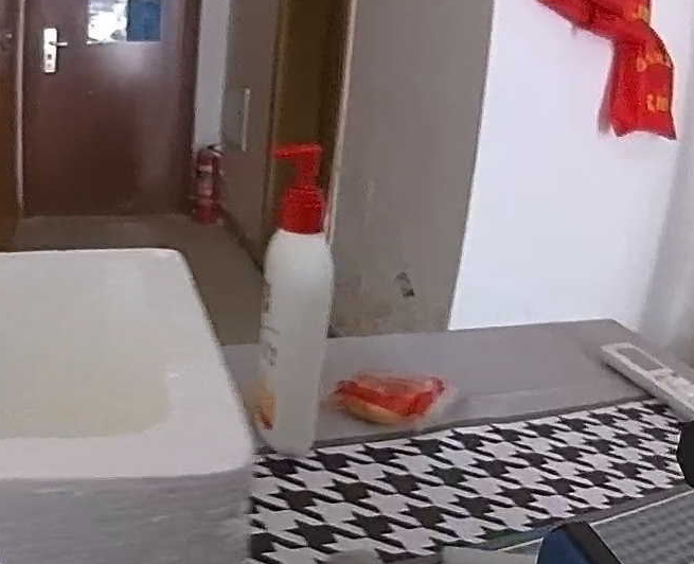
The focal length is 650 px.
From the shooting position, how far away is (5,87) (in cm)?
282.6

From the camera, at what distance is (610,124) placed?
158.6 centimetres

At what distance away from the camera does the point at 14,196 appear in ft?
10.46

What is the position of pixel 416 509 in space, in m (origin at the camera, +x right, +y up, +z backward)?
(0.046, -0.139, -0.386)

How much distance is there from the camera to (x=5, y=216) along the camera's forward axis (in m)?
2.85

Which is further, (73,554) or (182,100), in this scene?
(182,100)

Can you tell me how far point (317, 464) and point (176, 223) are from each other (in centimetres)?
344.3

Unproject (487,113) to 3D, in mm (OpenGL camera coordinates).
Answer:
(328, 385, -1444)

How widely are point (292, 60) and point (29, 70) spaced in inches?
65.11

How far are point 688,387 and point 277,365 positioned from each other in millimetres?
400

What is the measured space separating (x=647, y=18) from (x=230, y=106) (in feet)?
8.50

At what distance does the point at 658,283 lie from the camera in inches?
73.48

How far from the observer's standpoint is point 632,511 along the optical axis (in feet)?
1.32

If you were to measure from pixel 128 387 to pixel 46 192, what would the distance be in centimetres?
368.8

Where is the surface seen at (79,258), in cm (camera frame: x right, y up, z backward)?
(-11.9, 1.2, -27.5)

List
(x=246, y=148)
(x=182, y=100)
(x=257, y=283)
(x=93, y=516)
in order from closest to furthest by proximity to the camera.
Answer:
(x=93, y=516) < (x=257, y=283) < (x=246, y=148) < (x=182, y=100)

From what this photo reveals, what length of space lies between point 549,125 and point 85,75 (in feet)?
9.32

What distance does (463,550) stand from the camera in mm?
336

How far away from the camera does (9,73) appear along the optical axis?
2859 mm

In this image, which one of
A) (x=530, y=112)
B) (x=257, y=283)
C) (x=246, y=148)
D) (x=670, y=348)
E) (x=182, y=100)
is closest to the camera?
(x=530, y=112)

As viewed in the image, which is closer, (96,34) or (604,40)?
(604,40)

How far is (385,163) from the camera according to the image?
1.90m

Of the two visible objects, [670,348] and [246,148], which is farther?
[246,148]
